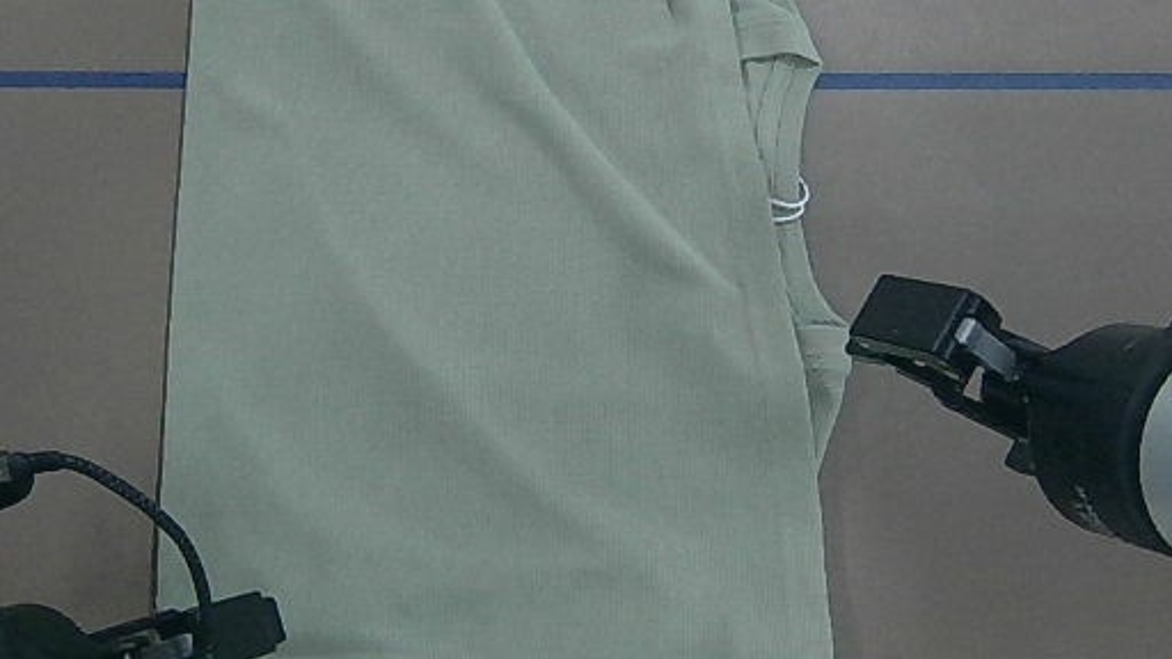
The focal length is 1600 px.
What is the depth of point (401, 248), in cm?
85.1
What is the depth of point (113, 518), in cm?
80.7
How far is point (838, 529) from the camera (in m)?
0.809
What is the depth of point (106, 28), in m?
0.903
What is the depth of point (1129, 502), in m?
0.521
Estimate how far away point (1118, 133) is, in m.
0.891
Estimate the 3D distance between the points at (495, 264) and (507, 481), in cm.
12.0
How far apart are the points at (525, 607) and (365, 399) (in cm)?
13.5
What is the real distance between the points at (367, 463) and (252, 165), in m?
0.177
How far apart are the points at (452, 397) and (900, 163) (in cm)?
28.3
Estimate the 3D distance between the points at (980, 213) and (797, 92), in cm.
12.0
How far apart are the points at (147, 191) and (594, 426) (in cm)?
27.7
